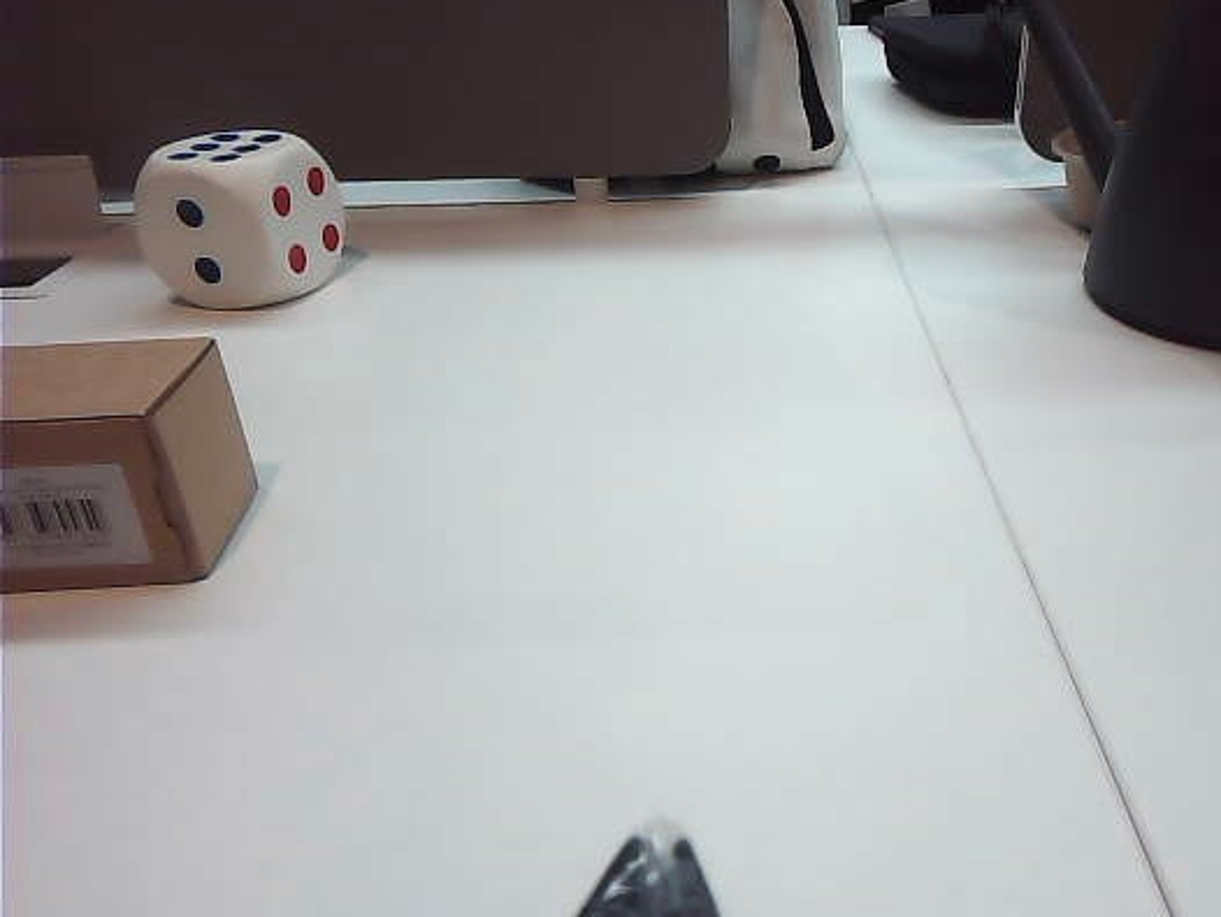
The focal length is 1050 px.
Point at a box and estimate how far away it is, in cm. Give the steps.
Position in the image: (126, 467)
Edges: (119, 341), (130, 583)
Size in the image = √((130 - 119)² + (583 - 341)²) = 242 px
Actual size ≈ 8.9 cm
Distance from the camera = focal length × actual size / size in the image = 1050 × 8.9 / 242 = 38.6 cm
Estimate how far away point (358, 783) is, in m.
0.295
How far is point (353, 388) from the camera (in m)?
0.508
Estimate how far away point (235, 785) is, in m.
0.294
